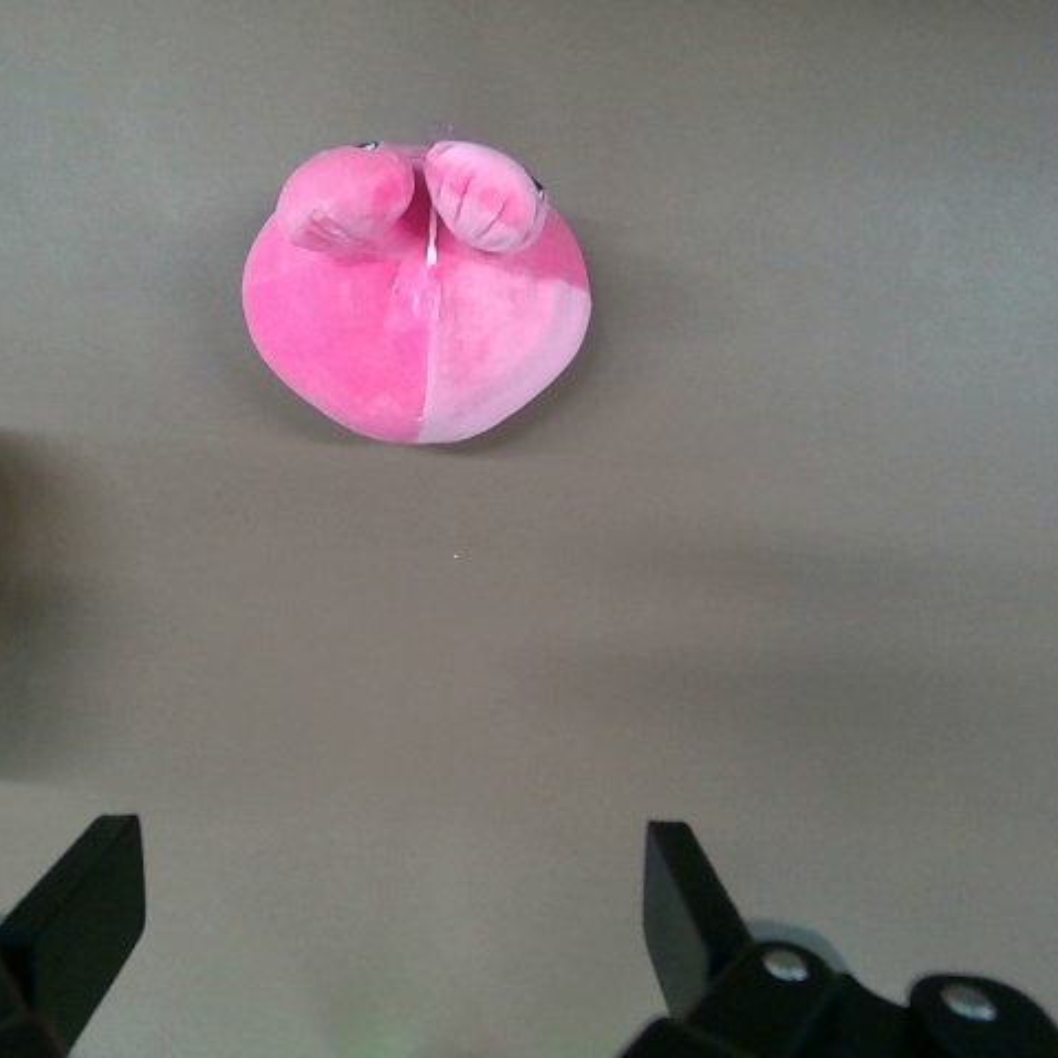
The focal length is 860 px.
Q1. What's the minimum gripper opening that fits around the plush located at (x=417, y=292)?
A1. That'd be about 18.2 centimeters.

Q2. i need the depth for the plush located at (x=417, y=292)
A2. I'd say 39.0 centimeters.

